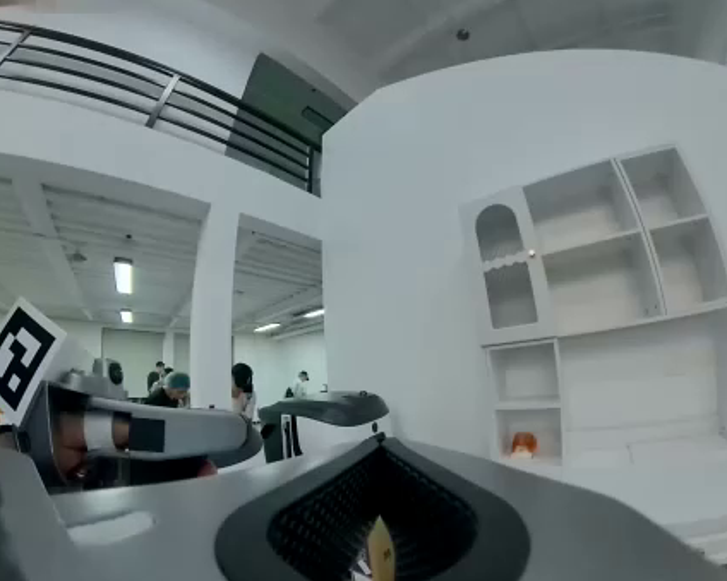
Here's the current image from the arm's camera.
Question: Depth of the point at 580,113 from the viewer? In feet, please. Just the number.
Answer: 3.0

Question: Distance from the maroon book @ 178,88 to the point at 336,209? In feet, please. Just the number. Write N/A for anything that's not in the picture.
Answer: N/A

